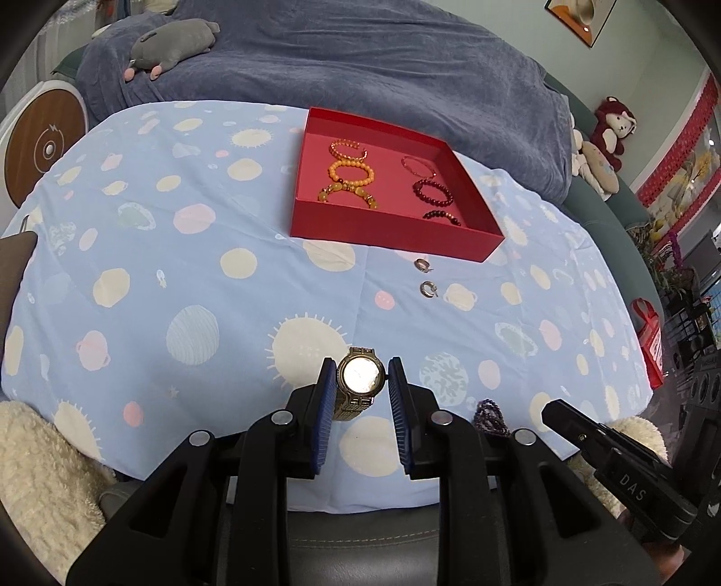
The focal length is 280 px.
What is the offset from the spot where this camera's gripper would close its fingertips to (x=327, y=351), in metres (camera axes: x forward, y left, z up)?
(0.084, 0.026, -0.012)

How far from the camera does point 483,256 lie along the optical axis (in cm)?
32.1

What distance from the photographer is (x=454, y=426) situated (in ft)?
0.244

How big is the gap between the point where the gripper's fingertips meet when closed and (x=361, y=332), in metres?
0.102

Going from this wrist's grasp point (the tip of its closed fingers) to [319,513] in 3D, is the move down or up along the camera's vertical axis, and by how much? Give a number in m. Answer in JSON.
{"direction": "down", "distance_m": 0.121}

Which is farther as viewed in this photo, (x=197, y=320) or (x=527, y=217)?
(x=527, y=217)

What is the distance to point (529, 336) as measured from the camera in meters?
0.290

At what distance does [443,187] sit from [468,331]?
0.244 m

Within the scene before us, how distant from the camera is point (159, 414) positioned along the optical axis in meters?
0.146

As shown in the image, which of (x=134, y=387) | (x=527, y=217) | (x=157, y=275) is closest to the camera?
(x=134, y=387)

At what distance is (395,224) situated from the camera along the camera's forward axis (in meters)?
0.265

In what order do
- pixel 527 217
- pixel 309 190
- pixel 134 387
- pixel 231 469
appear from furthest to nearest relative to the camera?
1. pixel 527 217
2. pixel 309 190
3. pixel 134 387
4. pixel 231 469

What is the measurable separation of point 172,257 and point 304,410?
0.213 meters

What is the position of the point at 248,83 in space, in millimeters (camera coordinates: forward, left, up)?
(666, 370, 694)

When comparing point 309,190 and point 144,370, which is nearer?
point 144,370

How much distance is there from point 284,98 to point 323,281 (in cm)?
81.3

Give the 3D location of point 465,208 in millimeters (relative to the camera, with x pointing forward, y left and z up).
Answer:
(371, -153, 123)

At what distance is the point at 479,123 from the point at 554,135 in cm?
54.4

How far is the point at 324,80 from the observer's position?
2.405ft

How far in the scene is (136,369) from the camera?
0.155 m

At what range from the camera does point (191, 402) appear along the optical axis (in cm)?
16.0

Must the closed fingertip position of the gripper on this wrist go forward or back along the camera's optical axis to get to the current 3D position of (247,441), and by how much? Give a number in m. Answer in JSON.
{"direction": "back", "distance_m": 0.064}

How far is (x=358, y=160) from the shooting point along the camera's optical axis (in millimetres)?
369

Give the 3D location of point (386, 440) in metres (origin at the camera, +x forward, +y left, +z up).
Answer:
(0.188, -0.020, -0.111)

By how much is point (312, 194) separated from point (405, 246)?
12.4 cm

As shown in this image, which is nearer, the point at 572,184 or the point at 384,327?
the point at 384,327

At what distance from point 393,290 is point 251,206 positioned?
0.175 metres
